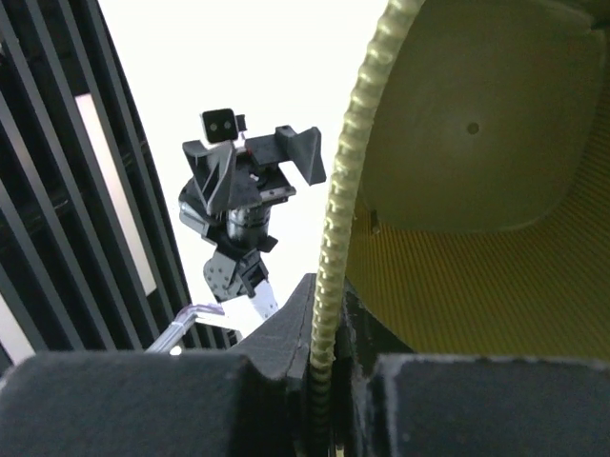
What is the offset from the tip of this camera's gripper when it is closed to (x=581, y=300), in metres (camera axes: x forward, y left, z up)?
(0.060, -0.140, -0.018)

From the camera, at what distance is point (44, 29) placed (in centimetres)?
196.6

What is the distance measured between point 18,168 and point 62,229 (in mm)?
375

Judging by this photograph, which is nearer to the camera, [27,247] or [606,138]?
[606,138]

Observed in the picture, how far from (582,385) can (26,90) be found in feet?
7.830

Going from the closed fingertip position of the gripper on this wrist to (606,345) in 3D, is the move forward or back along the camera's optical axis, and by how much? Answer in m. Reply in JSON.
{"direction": "forward", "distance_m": 0.041}

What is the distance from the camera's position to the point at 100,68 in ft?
7.557

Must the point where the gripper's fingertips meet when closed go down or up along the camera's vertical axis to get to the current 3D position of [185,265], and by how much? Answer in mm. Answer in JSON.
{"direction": "down", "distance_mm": 81}

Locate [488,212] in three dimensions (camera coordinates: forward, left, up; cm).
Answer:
(25.9, -11.8, 1.0)

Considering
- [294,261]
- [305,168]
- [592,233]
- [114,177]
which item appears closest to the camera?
[592,233]

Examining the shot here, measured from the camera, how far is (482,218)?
0.853 ft

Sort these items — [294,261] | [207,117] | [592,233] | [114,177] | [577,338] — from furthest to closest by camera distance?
1. [114,177]
2. [294,261]
3. [207,117]
4. [592,233]
5. [577,338]

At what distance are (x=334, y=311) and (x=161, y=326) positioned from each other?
3.328m

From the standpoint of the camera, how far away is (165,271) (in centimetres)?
307.9

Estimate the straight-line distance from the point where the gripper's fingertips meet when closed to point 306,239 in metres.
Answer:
0.758

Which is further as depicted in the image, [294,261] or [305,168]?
[294,261]

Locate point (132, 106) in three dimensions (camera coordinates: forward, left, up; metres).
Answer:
(2.487, 1.018, 0.723)

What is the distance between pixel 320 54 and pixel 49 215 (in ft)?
6.412

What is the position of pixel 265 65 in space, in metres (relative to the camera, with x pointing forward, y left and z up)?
(0.737, 0.069, 0.290)

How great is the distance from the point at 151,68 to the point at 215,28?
0.194m

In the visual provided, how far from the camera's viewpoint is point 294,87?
2.396 ft

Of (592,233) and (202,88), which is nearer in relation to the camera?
(592,233)

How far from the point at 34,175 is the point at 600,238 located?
2.332 meters

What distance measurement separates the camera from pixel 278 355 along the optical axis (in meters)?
0.077

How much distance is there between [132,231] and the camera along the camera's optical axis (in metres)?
2.693

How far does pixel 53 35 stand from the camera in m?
2.043

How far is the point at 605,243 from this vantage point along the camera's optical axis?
21.8cm
